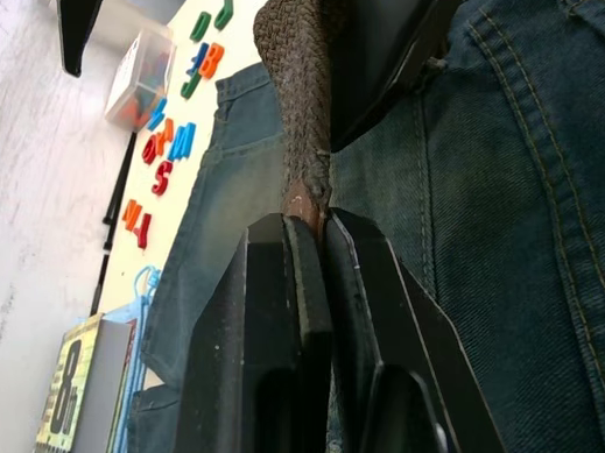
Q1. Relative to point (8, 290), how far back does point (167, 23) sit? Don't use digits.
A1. twenty-five centimetres

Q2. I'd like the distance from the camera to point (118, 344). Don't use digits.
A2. forty-two centimetres

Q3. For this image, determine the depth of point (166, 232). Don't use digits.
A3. forty-eight centimetres

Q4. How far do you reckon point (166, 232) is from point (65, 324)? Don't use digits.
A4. twenty centimetres

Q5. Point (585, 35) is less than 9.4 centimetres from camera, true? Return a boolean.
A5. false

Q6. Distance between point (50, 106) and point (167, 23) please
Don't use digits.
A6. twenty-seven centimetres

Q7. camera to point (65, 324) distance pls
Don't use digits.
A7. fifty-six centimetres

